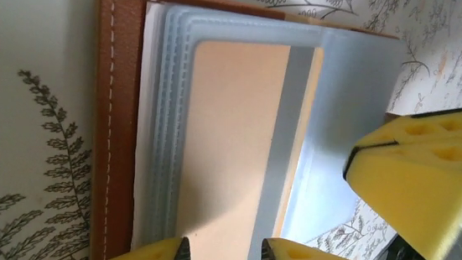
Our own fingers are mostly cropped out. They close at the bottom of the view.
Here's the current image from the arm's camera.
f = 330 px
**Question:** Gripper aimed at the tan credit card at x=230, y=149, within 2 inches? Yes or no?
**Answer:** yes

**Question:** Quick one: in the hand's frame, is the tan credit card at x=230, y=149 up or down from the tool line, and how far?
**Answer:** It's 1.0 inches up in the gripper's frame.

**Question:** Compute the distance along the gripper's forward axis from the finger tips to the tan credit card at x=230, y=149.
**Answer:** Around 0.6 inches to go.

